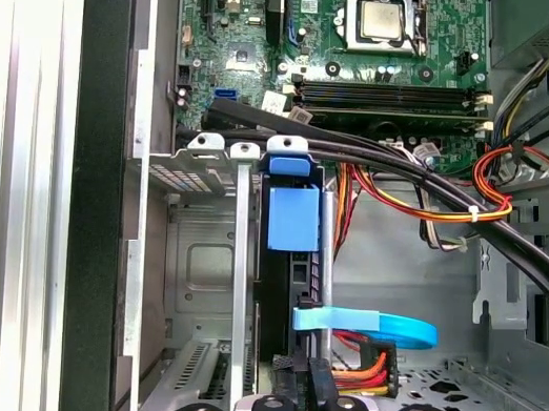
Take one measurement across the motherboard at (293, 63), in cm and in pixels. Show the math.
True size ~ 24.6 cm
Edge pixels: (178, 63), (486, 63)
Apparent size = 486 - 178 = 308 px
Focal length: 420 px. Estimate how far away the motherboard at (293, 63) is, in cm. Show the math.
Depth = focal length * true size / apparent size = 420 * 24.6 / 308 = 33.5 cm
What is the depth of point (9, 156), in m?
0.327
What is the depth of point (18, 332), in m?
0.319
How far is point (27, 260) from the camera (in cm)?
32.3
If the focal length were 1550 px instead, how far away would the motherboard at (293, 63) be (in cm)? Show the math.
Depth = focal length * true size / apparent size = 1550 * 24.6 / 308 = 123.8 cm
